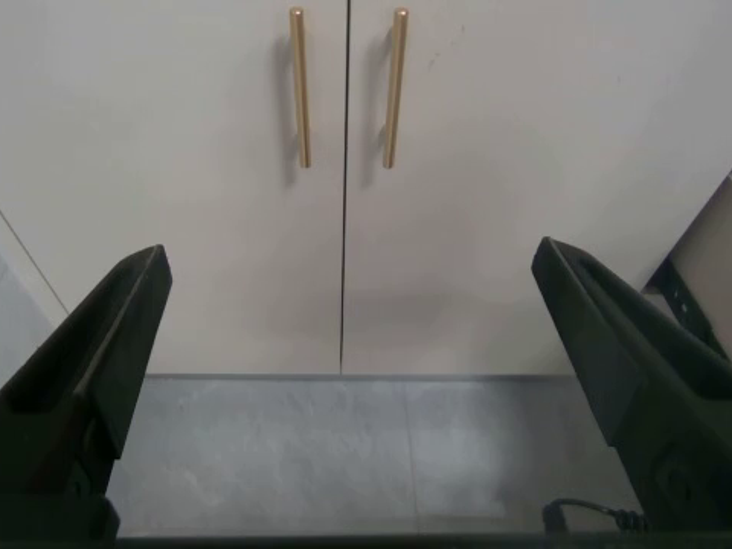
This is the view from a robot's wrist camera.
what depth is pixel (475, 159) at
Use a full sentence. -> Along the camera's viewing axis, pixel (475, 159) is 49.5 centimetres out.
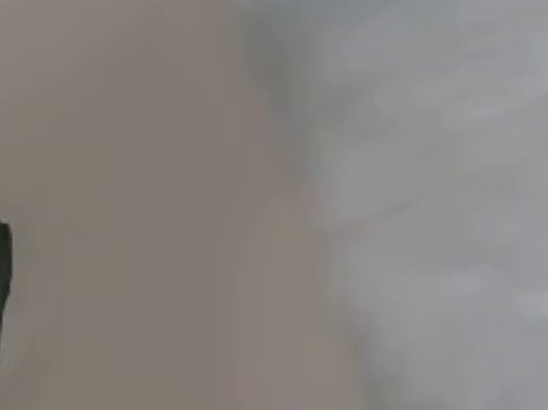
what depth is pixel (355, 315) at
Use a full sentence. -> Along the camera's viewing axis, pixel (355, 315) is 71.2 centimetres out.
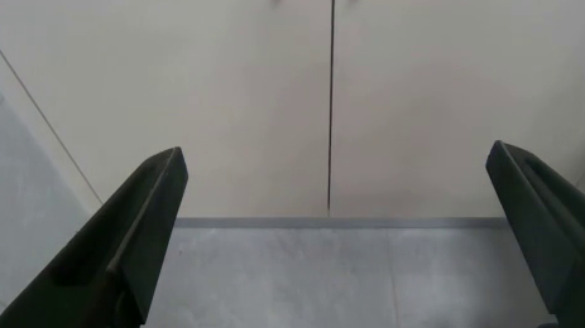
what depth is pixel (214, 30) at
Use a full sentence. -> Along the camera's viewing axis, pixel (214, 30) is 44.4 centimetres out.
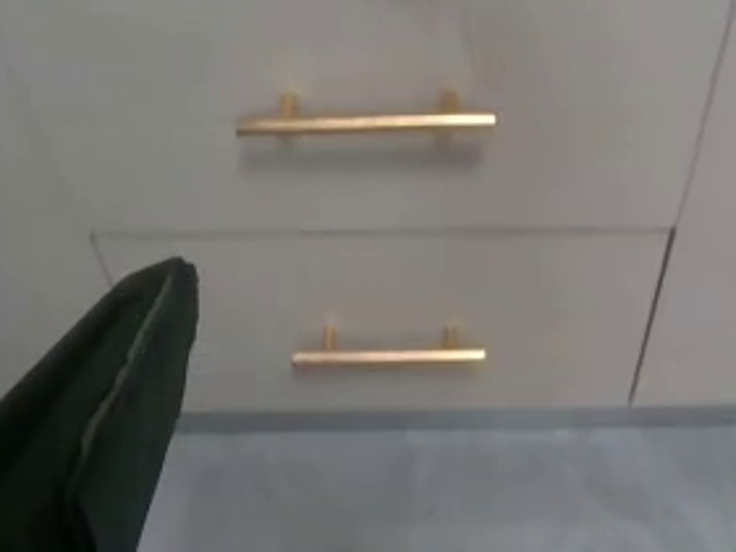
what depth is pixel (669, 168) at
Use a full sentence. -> Along the camera's viewing axis, pixel (669, 168) is 49.8 centimetres out.
